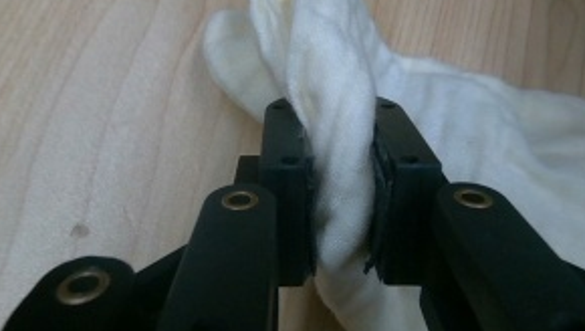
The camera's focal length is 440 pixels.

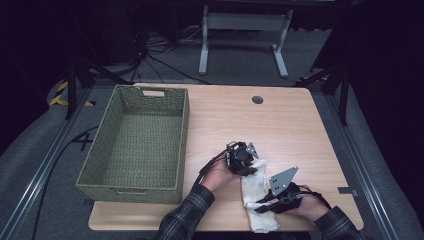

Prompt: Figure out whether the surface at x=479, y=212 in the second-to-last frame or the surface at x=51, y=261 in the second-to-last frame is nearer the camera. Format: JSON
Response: {"value": "surface at x=479, y=212 in the second-to-last frame"}

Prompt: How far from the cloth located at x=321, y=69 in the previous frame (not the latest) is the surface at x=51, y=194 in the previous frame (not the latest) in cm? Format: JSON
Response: {"value_cm": 7.5}

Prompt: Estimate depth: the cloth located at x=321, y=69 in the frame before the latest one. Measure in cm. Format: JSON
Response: {"value_cm": 9.5}

